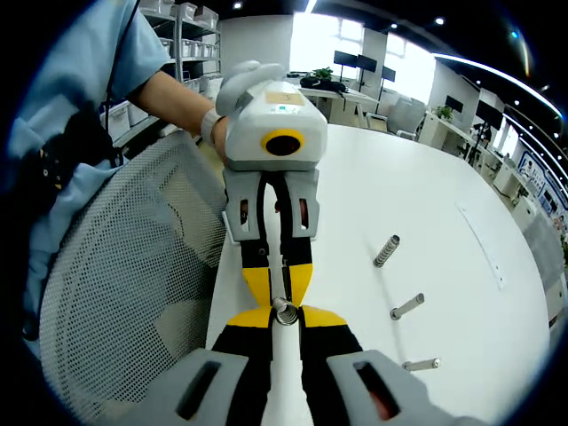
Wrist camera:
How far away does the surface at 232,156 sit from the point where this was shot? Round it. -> roughly 5 inches
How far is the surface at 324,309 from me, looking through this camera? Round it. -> roughly 8 inches
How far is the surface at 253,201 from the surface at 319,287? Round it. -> roughly 6 inches
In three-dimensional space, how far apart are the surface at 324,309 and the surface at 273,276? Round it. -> roughly 3 inches
